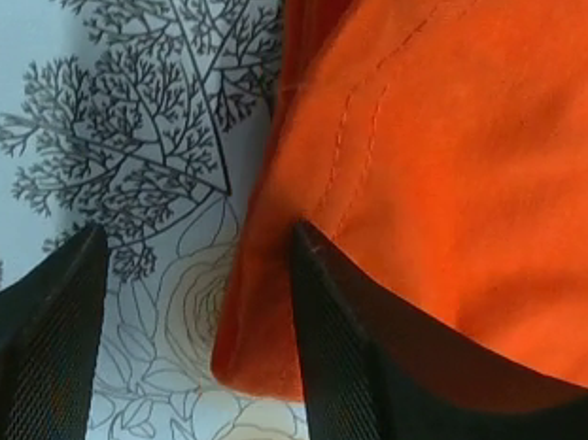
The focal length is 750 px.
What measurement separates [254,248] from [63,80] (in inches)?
1.96

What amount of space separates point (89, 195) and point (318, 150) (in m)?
0.05

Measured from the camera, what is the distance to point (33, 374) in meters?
0.09

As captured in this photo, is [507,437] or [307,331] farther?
[307,331]

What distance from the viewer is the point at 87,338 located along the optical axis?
0.12 m

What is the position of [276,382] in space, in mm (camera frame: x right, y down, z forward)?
(-4, 34, 163)

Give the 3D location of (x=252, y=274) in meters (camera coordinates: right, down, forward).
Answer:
(-0.009, 0.011, 0.151)

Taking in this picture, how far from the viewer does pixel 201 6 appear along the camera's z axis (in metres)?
0.14

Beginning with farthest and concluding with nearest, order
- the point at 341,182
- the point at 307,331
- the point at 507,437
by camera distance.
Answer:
the point at 341,182
the point at 307,331
the point at 507,437

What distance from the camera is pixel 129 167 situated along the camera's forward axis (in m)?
0.15

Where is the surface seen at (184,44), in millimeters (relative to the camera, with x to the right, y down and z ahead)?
(-21, -34, 139)

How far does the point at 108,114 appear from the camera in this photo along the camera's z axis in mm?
141

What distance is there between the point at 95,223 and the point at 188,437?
5.8cm

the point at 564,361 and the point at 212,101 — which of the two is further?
the point at 564,361

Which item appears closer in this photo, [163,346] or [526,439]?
[526,439]

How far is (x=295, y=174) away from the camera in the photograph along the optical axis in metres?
0.14

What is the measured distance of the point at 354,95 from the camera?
0.14 meters

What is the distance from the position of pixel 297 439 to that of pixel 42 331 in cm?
9.9

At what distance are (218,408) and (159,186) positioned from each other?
54mm

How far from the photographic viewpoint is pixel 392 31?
0.13 metres

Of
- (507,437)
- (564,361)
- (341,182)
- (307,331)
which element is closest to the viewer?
(507,437)

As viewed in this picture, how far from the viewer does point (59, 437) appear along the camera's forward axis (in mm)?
101

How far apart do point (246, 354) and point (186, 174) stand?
4.0cm
